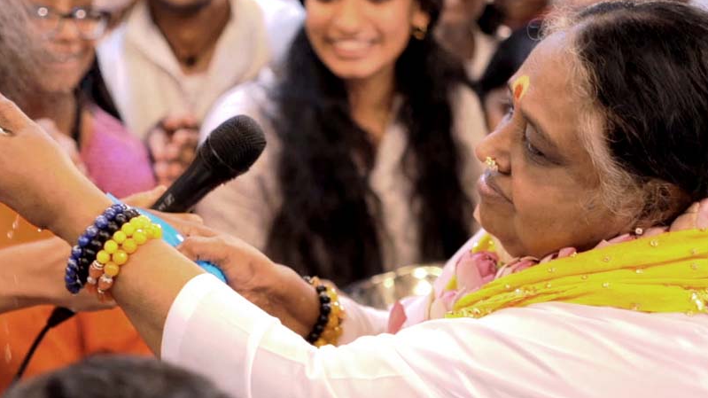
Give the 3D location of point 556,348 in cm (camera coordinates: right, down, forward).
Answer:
(29, 21, 189)

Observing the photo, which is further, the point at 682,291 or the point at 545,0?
the point at 545,0

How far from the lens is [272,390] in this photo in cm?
191

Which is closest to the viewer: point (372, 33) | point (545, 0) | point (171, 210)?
point (171, 210)

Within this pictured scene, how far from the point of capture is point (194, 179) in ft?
7.26

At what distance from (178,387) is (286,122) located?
306 cm

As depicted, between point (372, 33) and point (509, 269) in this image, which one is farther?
point (372, 33)

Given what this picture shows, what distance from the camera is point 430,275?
3248 millimetres

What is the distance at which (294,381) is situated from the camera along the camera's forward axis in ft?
6.25

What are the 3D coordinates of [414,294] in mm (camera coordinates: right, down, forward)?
(144, 228, 3156)

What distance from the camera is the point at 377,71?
13.7 feet

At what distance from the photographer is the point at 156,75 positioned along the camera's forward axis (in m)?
4.61

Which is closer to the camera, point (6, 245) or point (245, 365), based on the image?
point (245, 365)

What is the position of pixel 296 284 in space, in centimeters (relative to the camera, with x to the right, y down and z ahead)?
(-11, 16, 242)

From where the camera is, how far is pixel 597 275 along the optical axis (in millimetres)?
1965

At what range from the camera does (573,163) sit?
200cm

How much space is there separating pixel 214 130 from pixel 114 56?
2581 millimetres

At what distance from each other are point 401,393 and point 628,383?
0.32m

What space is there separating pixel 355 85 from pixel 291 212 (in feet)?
1.81

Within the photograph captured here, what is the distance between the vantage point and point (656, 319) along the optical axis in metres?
1.91

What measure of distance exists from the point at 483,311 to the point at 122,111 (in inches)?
108

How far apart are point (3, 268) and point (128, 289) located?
0.47 meters

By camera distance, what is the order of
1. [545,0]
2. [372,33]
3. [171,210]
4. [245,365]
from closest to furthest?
[245,365] → [171,210] → [372,33] → [545,0]
